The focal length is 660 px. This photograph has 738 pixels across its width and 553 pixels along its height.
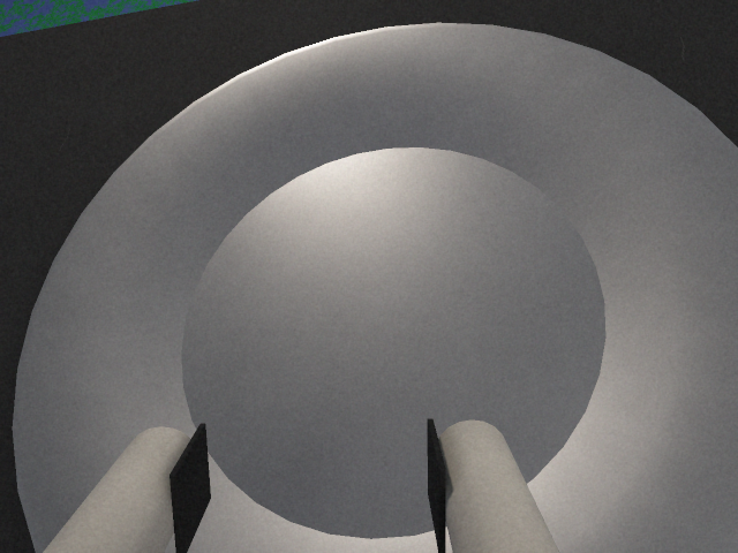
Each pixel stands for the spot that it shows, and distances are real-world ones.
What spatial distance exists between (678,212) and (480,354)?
82mm

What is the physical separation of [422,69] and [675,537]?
199mm

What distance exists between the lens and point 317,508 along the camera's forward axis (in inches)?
8.19

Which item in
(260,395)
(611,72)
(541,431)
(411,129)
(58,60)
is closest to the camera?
(541,431)

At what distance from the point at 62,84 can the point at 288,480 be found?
0.258 m

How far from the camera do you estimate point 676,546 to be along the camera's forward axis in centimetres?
17.2

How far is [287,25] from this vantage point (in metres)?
0.337

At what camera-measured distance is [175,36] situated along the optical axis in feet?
1.156

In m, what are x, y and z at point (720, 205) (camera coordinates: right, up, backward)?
(0.116, 0.023, -0.217)

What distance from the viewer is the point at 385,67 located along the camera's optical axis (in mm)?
285

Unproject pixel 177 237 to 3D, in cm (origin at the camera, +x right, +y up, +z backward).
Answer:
(-7.9, 1.6, -27.0)

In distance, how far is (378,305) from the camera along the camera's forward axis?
0.240 metres

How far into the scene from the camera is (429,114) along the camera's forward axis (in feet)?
0.903

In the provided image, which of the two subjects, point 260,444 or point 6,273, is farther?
point 6,273

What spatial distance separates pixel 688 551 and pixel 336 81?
0.219 meters

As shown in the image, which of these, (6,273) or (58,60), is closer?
(6,273)

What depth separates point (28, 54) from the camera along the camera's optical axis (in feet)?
1.223
